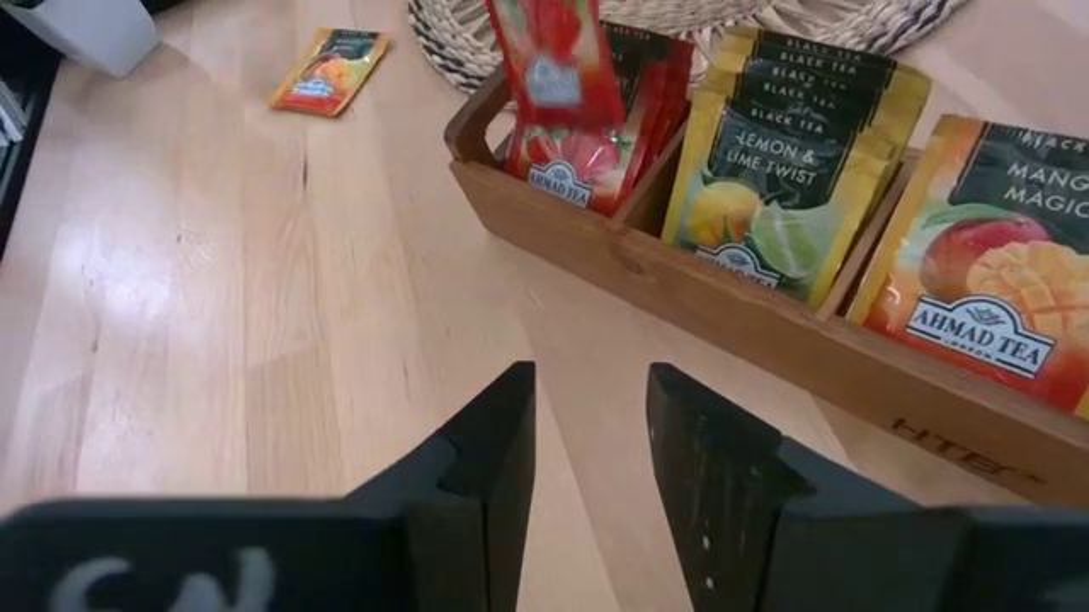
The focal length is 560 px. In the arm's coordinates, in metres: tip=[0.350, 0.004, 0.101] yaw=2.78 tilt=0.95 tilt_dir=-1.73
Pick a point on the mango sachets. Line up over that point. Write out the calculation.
Mango sachets: pixel (1006, 255)
Spot straight below the gripper: (652, 513)
Gap right in the picture ≈ 0.109 m
Gap up in the picture ≈ 0.051 m
Picture right, in the arm's axes = (cos(yaw), sin(yaw)) = (cos(2.78), sin(2.78)) = (-0.935, 0.354)
Picture up, in the arm's axes = (-sin(yaw), cos(yaw)) = (-0.354, -0.935)
Move = gap right × picture right + gap up × picture up = 0.109 × (-0.935, 0.354) + 0.051 × (-0.354, -0.935) = (-0.120, -0.009) m
Target = tip + move = (0.350, 0.004) + (-0.120, -0.009) = (0.230, -0.005) m
Distance to move = √((-0.120)² + (-0.009)²) = 0.120 m
Lined up to begin with (within 0.02 m)? 0.120 ≥ 0.02, so no
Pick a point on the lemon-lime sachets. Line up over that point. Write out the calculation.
Lemon-lime sachets: pixel (775, 170)
Spot straight below the gripper: (652, 513)
Gap right in the picture ≈ 0.056 m
Gap up in the picture ≈ 0.094 m
Picture right, in the arm's axes = (cos(yaw), sin(yaw)) = (cos(2.78), sin(2.78)) = (-0.935, 0.354)
Picture up, in the arm's axes = (-sin(yaw), cos(yaw)) = (-0.354, -0.935)
Move = gap right × picture right + gap up × picture up = 0.056 × (-0.935, 0.354) + 0.094 × (-0.354, -0.935) = (-0.086, -0.068) m
Target = tip + move = (0.350, 0.004) + (-0.086, -0.068) = (0.264, -0.064) m
Distance to move = √((-0.086)² + (-0.068)²) = 0.110 m
Lined up to begin with (within 0.02 m)? 0.110 ≥ 0.02, so no
